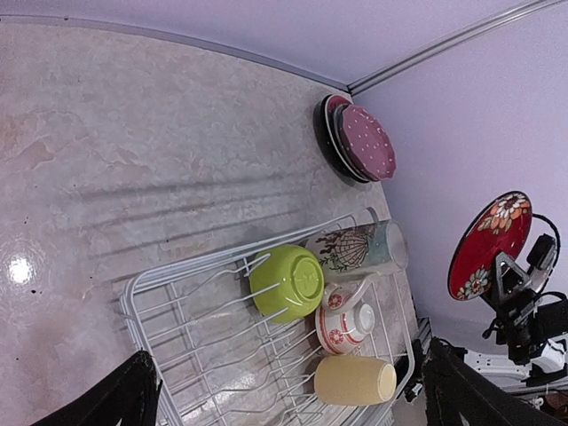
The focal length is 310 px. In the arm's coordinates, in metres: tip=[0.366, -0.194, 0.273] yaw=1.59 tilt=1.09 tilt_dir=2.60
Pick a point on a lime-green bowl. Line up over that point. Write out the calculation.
Lime-green bowl: at (293, 266)
Spot straight below the gripper: (105, 337)
Gap right in the picture ≈ 0.204 m
Gap up in the picture ≈ 0.099 m
Picture right, in the arm's axes = (cos(yaw), sin(yaw)) = (cos(1.59), sin(1.59)) = (-0.019, 1.000)
Picture up, in the arm's axes = (-sin(yaw), cos(yaw)) = (-1.000, -0.019)
Move = gap right × picture right + gap up × picture up = 0.204 × (-0.019, 1.000) + 0.099 × (-1.000, -0.019) = (-0.103, 0.202) m
Goal = tip + move = (0.366, -0.194) + (-0.103, 0.202) = (0.263, 0.008) m
Length of the move = √((-0.103)² + 0.202²) = 0.227 m
Already lined up (within 0.02 m)? 0.227 ≥ 0.02, so no
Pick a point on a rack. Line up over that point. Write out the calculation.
Rack: at (233, 367)
Spot straight below the gripper: (105, 337)
Gap right in the picture ≈ 0.165 m
Gap up in the picture ≈ -0.029 m
Picture right, in the arm's axes = (cos(yaw), sin(yaw)) = (cos(1.59), sin(1.59)) = (-0.019, 1.000)
Picture up, in the arm's axes = (-sin(yaw), cos(yaw)) = (-1.000, -0.019)
Move = gap right × picture right + gap up × picture up = 0.165 × (-0.019, 1.000) + (-0.029) × (-1.000, -0.019) = (0.026, 0.166) m
Goal = tip + move = (0.366, -0.194) + (0.026, 0.166) = (0.392, -0.028) m
Length of the move = √(0.026² + 0.166²) = 0.168 m
Already lined up (within 0.02 m)? 0.168 ≥ 0.02, so no
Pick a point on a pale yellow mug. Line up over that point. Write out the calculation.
Pale yellow mug: at (348, 381)
Spot straight below the gripper: (105, 337)
Gap right in the picture ≈ 0.294 m
Gap up in the picture ≈ -0.056 m
Picture right, in the arm's axes = (cos(yaw), sin(yaw)) = (cos(1.59), sin(1.59)) = (-0.019, 1.000)
Picture up, in the arm's axes = (-sin(yaw), cos(yaw)) = (-1.000, -0.019)
Move = gap right × picture right + gap up × picture up = 0.294 × (-0.019, 1.000) + (-0.056) × (-1.000, -0.019) = (0.050, 0.295) m
Goal = tip + move = (0.366, -0.194) + (0.050, 0.295) = (0.416, 0.101) m
Length of the move = √(0.050² + 0.295²) = 0.299 m
Already lined up (within 0.02 m)? 0.299 ≥ 0.02, so no
